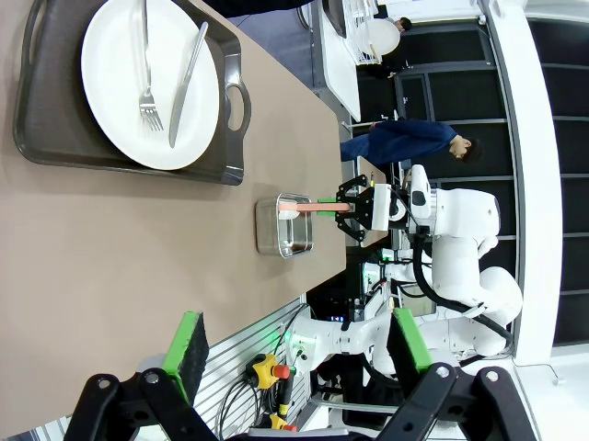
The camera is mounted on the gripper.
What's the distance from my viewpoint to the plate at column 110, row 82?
31.6 centimetres

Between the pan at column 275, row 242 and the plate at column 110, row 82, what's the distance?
40.0 centimetres

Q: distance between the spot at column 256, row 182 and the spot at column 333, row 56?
93.0 centimetres

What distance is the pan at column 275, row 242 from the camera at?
62.0 centimetres

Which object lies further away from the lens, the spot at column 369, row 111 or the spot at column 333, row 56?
the spot at column 369, row 111

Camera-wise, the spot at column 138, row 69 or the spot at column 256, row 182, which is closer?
the spot at column 138, row 69

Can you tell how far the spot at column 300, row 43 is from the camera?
306.1 centimetres

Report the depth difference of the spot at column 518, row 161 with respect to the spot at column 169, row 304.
310.8 centimetres

